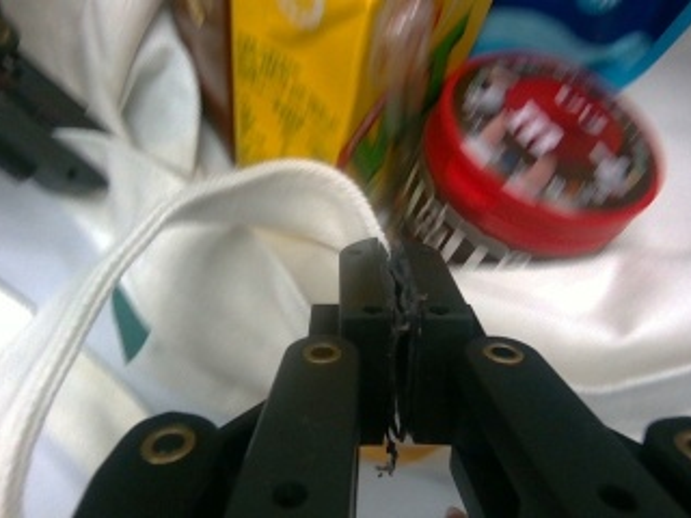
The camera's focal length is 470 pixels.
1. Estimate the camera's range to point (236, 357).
11.0 centimeters.
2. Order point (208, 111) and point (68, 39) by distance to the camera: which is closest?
Point (68, 39).
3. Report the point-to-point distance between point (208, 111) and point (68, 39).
5.2 centimeters.
